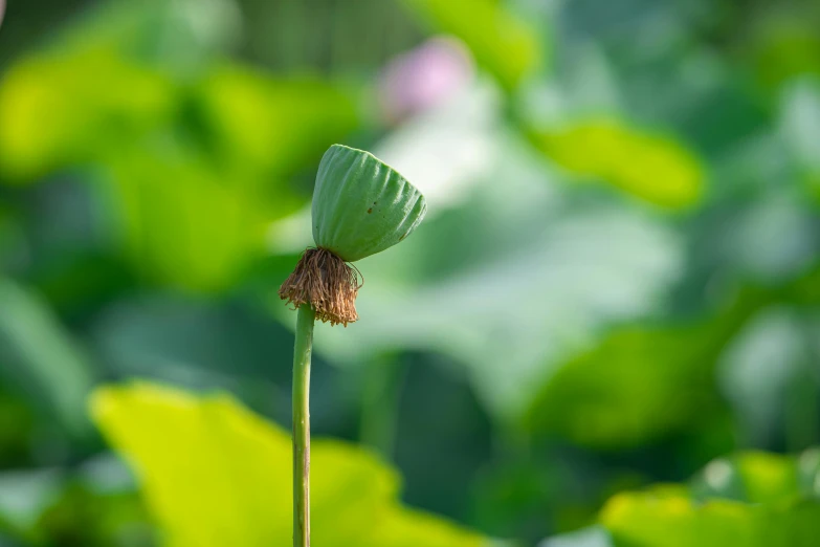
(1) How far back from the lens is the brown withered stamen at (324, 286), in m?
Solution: 0.84 metres.
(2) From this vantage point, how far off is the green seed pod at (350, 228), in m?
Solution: 0.84 metres.
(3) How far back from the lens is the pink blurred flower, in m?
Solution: 2.14 metres.
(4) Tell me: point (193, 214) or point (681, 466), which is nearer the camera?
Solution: Point (681, 466).
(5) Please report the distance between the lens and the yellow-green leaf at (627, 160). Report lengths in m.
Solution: 1.71 metres.
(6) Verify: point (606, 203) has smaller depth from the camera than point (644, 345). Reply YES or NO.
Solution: NO.
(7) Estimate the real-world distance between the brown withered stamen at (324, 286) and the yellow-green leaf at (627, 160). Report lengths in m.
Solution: 0.93 metres.
